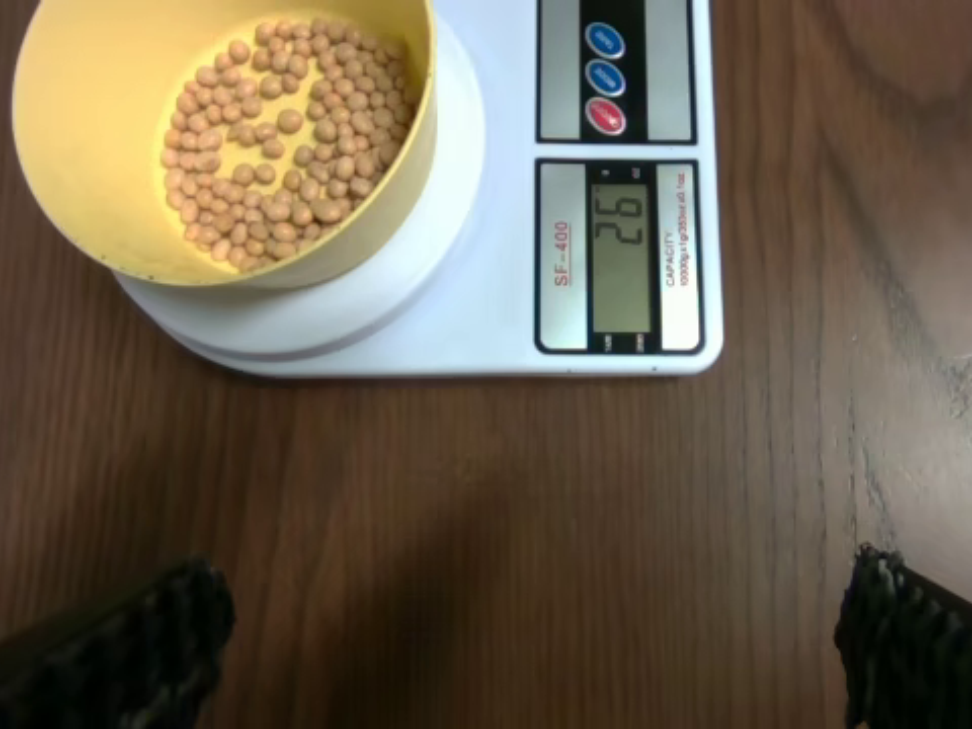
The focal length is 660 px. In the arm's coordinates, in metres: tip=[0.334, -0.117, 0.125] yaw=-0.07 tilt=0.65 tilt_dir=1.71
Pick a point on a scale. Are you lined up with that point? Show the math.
Scale: at (541, 274)
Going straight down, the gripper lands at: (594, 534)
Error right in the picture: about -0.016 m
Error up in the picture: about 0.085 m
Picture right, in the arm's axes = (cos(yaw), sin(yaw)) = (cos(-0.07), sin(-0.07)) = (0.998, -0.070)
Picture up, in the arm's axes = (-sin(yaw), cos(yaw)) = (0.070, 0.998)
Move = error right * picture right + error up * picture up = -0.016 * (0.998, -0.070) + 0.085 * (0.070, 0.998) = (-0.010, 0.086) m
Goal = tip + move = (0.334, -0.117) + (-0.010, 0.086) = (0.324, -0.031) m
Length of the move = sqrt((-0.010)^2 + 0.086^2) = 0.087 m
Lined up (within 0.02 m)? 0.087 >= 0.02, so no
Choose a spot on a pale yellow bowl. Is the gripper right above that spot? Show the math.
Pale yellow bowl: at (114, 51)
Going straight down, the gripper lands at: (594, 534)
Error right in the picture: about -0.140 m
Error up in the picture: about 0.145 m
Picture right, in the arm's axes = (cos(yaw), sin(yaw)) = (cos(-0.07), sin(-0.07)) = (0.998, -0.070)
Picture up, in the arm's axes = (-sin(yaw), cos(yaw)) = (0.070, 0.998)
Move = error right * picture right + error up * picture up = -0.140 * (0.998, -0.070) + 0.145 * (0.070, 0.998) = (-0.130, 0.155) m
Goal = tip + move = (0.334, -0.117) + (-0.130, 0.155) = (0.204, 0.038) m
Length of the move = sqrt((-0.130)^2 + 0.155^2) = 0.202 m
Lined up (within 0.02 m)? 0.202 >= 0.02, so no
